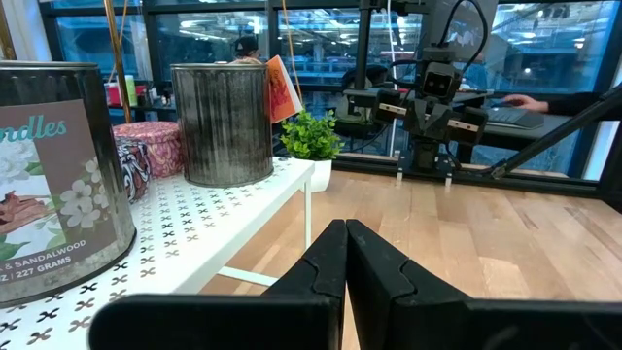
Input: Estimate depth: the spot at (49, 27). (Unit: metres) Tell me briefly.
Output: Its depth is about 3.335 m.
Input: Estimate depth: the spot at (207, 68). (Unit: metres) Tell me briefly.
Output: Its depth is about 0.219 m.
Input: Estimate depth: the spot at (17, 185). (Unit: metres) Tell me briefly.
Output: Its depth is about 0.114 m.
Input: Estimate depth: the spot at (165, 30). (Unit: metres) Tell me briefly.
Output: Its depth is about 3.580 m.
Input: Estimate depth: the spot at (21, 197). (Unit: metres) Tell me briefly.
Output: Its depth is about 0.116 m.
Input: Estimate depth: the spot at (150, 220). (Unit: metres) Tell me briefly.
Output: Its depth is about 0.197 m.
